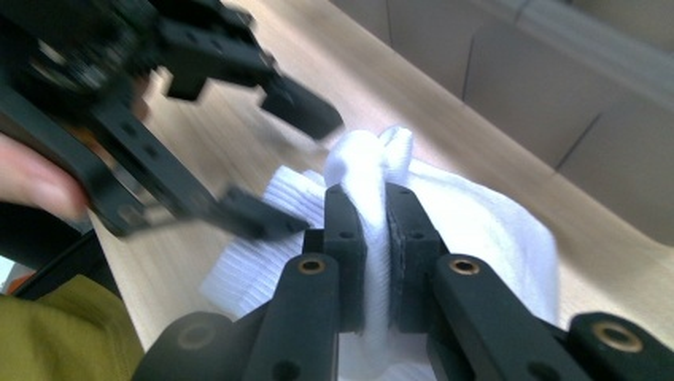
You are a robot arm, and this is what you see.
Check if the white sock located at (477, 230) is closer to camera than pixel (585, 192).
Yes.
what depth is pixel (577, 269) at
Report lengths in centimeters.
14.5 cm.
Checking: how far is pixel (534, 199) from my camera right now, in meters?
0.161 m.
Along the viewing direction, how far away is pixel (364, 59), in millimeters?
219 mm.
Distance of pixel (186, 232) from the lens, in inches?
7.4 in.
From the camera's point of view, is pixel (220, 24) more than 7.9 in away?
No.
